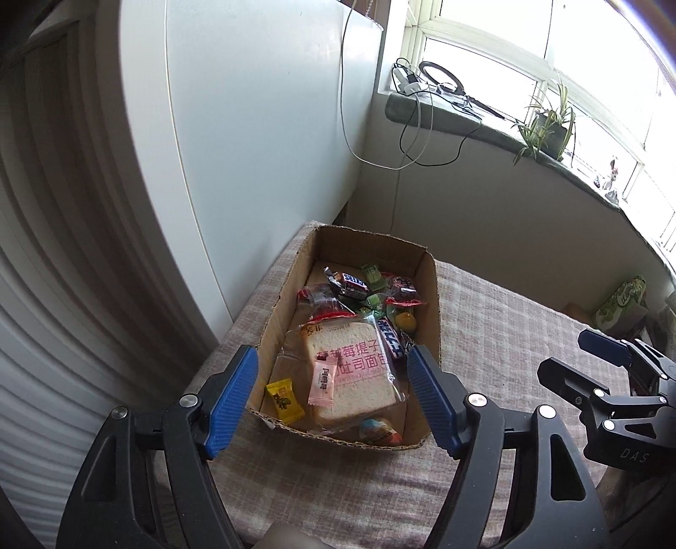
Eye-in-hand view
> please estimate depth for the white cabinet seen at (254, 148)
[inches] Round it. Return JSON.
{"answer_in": 9}
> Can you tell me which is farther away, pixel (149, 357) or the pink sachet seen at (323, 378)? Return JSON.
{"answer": "pixel (149, 357)"}
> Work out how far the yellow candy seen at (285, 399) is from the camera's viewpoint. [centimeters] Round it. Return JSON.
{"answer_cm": 24}
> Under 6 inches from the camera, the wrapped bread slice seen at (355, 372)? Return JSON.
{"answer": false}
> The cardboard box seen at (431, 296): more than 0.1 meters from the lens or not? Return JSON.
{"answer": true}
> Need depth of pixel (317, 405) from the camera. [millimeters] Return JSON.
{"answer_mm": 216}
